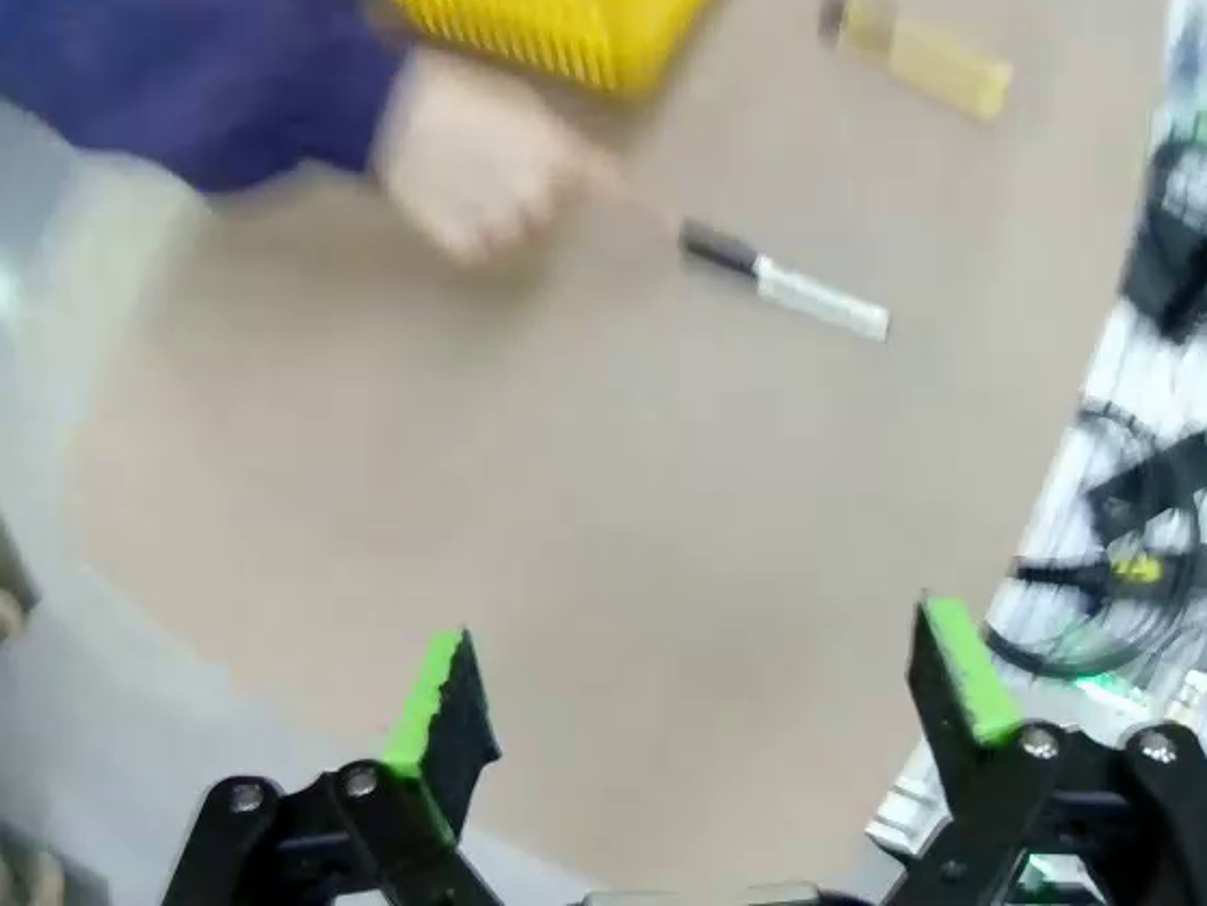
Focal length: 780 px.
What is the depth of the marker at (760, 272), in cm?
47.7
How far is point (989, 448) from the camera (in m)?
0.455
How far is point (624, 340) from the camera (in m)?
0.465
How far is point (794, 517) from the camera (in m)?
0.450
